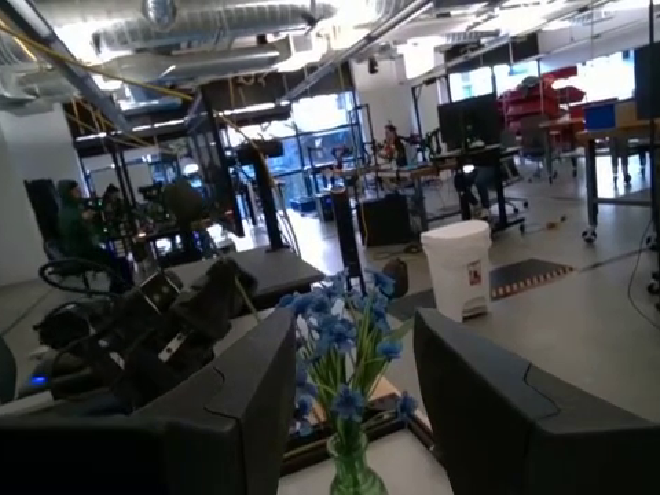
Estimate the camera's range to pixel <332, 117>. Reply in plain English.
The z-distance from the camera to pixel <332, 117> is 5.64 metres.

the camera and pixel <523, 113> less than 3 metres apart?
no

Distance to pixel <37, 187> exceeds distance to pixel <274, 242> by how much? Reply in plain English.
The depth gap between pixel <274, 242> and the farther pixel <37, 187> is 3.74 metres.

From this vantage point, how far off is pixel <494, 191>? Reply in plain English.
Looking through the camera, pixel <494, 191> is about 4.94 metres away.

